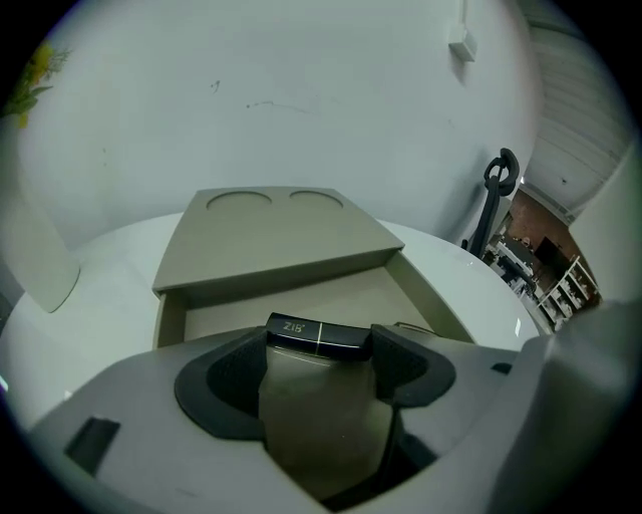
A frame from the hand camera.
Query: Need depth of pixel (221, 284) from the camera.
Result: about 4.0 in
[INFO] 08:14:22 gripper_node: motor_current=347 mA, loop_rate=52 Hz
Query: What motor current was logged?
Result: The logged motor current was 347 mA.
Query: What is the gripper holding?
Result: The gripper is holding a small, shiny black tube-like object between its jaws.
Query: How far do you reckon the open box at (280, 236) is from pixel (275, 202)?
Result: about 3.1 in
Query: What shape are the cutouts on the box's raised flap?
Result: Half circles or arcs
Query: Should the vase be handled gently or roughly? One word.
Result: Gently
